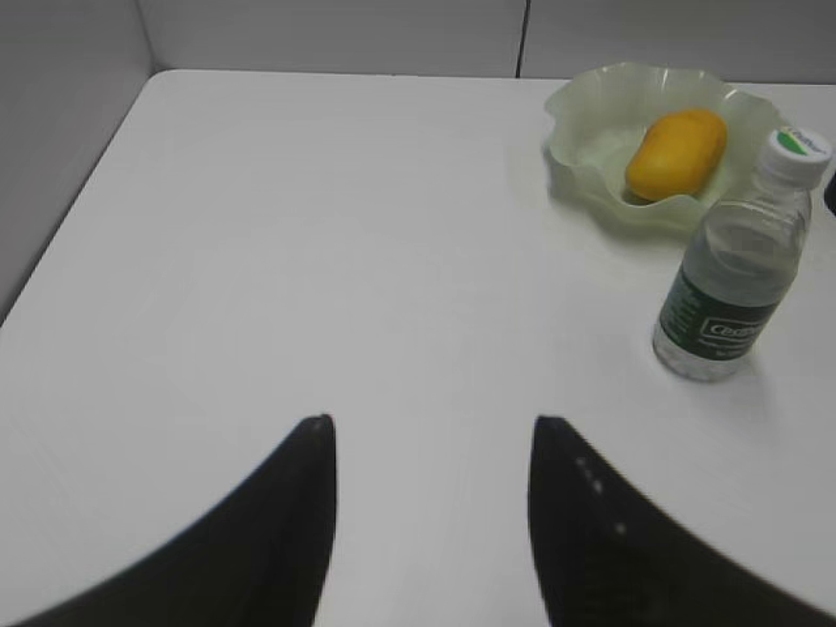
Estimate the physical length of the bottle at (732, 274) from the picture. About 6.7 inches
i need the depth for the bottle at (732, 274) About 14.4 inches
